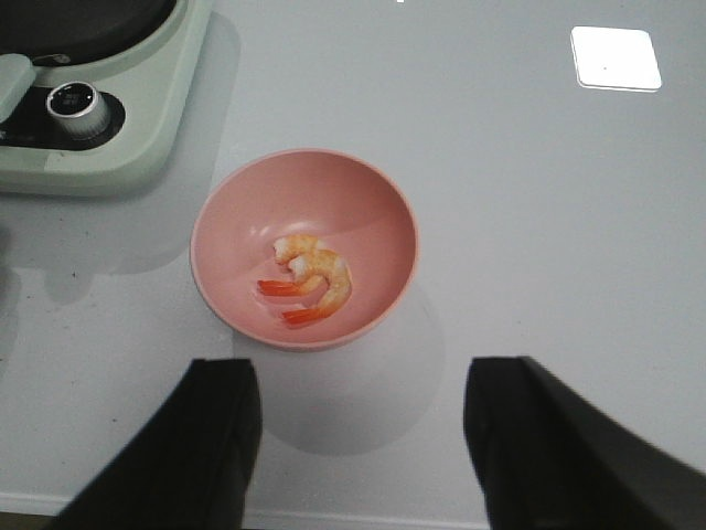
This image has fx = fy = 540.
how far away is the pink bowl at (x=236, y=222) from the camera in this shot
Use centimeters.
35.5

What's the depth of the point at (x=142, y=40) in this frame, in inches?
15.6

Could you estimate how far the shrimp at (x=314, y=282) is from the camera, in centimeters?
35.8

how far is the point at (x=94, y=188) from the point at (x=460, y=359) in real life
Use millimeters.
263

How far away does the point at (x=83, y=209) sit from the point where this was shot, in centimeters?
39.7

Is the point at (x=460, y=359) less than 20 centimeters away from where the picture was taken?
No.

